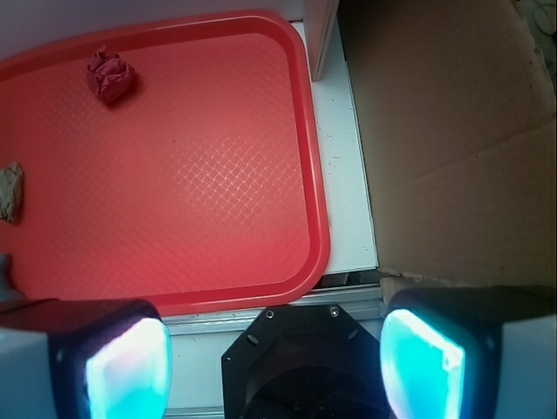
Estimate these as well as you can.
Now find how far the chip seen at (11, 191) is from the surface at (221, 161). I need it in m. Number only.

0.242

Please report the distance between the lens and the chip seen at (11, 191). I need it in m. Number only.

0.303

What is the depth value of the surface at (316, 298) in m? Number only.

0.301

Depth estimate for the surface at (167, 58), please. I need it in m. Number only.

0.327

